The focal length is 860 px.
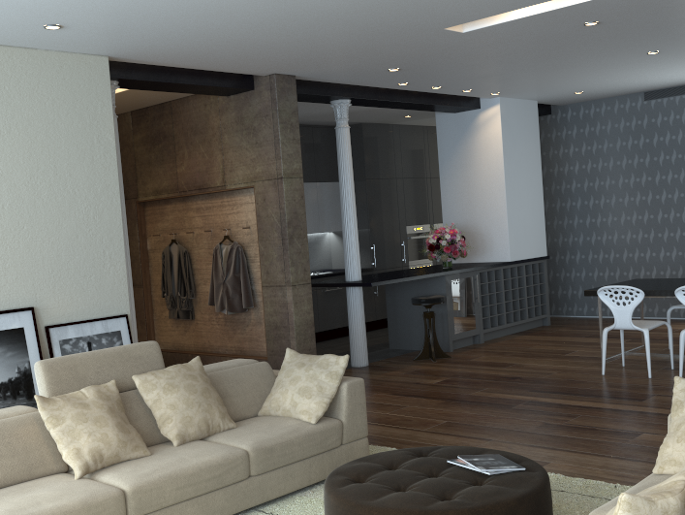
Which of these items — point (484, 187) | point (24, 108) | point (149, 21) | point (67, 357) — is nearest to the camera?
point (67, 357)

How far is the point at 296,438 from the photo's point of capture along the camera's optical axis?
4.93 m

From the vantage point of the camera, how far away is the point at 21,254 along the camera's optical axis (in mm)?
6047

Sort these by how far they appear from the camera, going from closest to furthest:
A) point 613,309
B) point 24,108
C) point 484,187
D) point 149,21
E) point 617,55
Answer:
point 149,21 → point 24,108 → point 613,309 → point 617,55 → point 484,187

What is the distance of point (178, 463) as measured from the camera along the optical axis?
4.43m

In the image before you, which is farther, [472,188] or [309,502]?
[472,188]

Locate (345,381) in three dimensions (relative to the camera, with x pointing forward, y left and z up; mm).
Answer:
(5312, -17, -767)

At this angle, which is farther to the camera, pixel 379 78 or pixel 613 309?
pixel 379 78

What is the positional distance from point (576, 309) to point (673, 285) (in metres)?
3.95

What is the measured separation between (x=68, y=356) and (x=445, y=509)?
232 centimetres

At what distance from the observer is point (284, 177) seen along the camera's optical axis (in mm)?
8002

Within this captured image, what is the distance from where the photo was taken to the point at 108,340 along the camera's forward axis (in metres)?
6.49

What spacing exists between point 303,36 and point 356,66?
4.88ft

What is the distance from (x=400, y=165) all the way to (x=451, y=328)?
3722 millimetres

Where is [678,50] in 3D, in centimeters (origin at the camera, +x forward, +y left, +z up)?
(853, -328, 201)

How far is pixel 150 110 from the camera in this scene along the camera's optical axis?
9.27 meters

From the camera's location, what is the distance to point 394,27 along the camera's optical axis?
648cm

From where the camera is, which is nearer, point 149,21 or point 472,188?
point 149,21

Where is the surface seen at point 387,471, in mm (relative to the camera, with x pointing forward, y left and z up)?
(4122, -213, -1028)

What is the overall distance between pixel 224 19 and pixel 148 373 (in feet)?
8.11

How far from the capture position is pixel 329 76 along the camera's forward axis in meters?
8.33

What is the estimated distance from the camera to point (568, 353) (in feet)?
30.5

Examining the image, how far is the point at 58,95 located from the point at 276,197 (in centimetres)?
238
